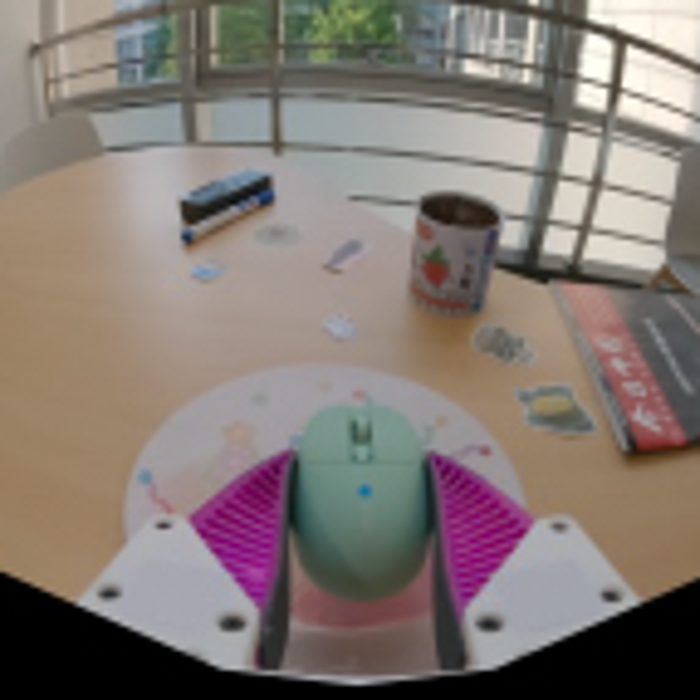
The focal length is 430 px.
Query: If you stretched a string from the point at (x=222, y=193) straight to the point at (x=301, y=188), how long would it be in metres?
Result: 0.135 metres.
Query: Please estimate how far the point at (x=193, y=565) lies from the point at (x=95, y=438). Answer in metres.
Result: 0.215 metres.
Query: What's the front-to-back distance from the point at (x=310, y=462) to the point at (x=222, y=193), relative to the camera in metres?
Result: 0.332 metres.
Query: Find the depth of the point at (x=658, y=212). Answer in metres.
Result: 1.444 metres.
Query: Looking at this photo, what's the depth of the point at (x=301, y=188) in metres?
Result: 0.569 metres.
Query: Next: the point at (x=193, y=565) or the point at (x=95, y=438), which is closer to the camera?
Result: The point at (x=193, y=565).
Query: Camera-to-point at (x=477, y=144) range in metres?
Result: 1.467 metres.
